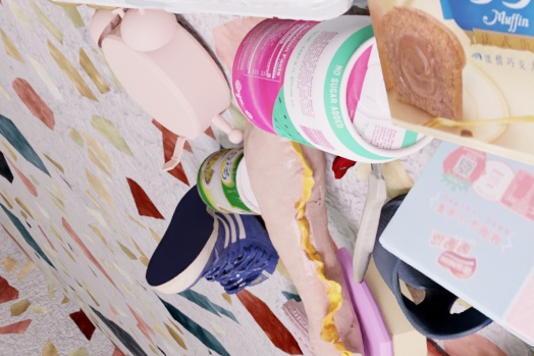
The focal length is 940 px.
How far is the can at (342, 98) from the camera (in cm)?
60.9
